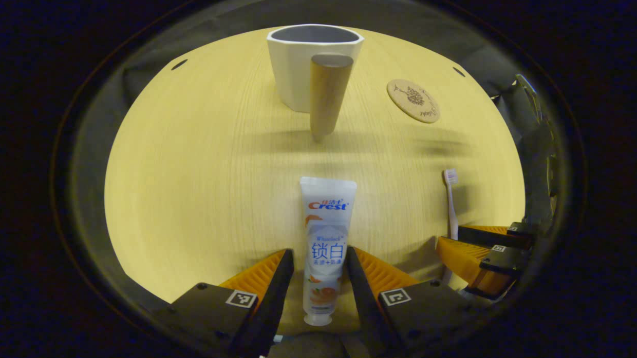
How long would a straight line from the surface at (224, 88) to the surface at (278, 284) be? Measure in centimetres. 25.6 cm
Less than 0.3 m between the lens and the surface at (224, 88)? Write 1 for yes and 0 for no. 1
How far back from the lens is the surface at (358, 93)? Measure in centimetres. 17.7 cm
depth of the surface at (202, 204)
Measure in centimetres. 13.9 cm
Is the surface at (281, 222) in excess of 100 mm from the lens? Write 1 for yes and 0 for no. 1
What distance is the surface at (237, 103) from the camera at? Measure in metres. 0.162 m
